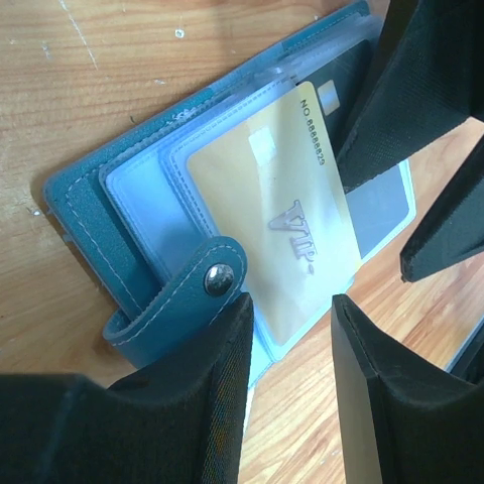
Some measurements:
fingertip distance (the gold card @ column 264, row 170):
4 cm.
